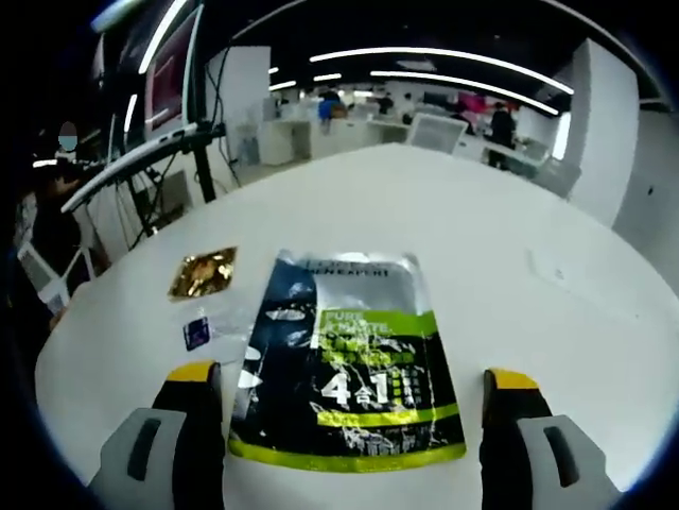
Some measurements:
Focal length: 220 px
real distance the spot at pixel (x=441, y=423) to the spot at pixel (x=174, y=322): 7.4 in.
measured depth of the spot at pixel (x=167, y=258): 7.3 in.
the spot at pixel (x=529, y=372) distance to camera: 4.0 in.
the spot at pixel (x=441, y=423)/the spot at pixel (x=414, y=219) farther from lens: The spot at pixel (x=414, y=219).
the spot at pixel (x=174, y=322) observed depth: 5.0 in.
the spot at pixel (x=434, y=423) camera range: 3.4 in.
